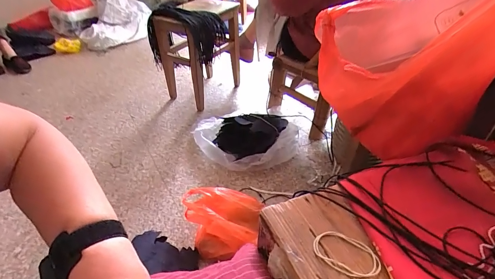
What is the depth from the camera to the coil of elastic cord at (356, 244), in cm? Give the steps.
Edges: (314, 238), (380, 271)
Actual size across the line of sight ≈ 8.3 cm
Apparent size = √((380 − 314)² + (271 − 238)²) = 74 px
Focal length ≈ 290 px
Distance = focal length × actual size / apparent size = 290 × 8.3 / 74 = 32.5 cm
